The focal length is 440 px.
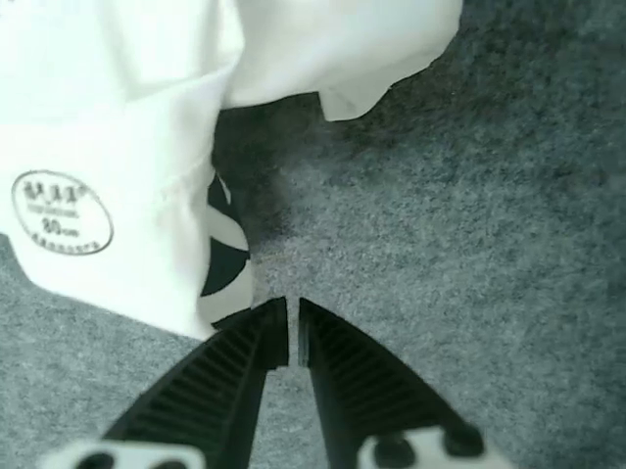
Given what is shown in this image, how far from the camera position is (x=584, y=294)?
198 mm

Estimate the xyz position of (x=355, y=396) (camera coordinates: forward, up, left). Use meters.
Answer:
(0.092, -0.034, -0.009)

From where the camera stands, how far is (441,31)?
13.0 centimetres

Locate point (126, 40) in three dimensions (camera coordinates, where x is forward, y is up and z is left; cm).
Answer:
(9.5, 4.2, 4.0)

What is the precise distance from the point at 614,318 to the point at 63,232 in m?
0.224

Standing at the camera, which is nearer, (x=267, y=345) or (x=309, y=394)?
(x=267, y=345)

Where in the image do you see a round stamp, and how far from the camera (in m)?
[62,213], 0.107 m

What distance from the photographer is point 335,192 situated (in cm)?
17.9

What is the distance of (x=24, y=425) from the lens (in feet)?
0.735

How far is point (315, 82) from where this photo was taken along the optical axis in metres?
0.127

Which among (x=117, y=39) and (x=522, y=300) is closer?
(x=117, y=39)

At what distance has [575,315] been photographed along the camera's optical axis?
0.202m

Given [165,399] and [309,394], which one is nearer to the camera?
[165,399]

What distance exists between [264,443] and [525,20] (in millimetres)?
222

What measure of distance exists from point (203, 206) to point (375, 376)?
58mm

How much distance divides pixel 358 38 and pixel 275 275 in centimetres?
10.4

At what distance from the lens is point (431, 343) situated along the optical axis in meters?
0.207

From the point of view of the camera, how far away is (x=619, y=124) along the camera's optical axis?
0.170 metres
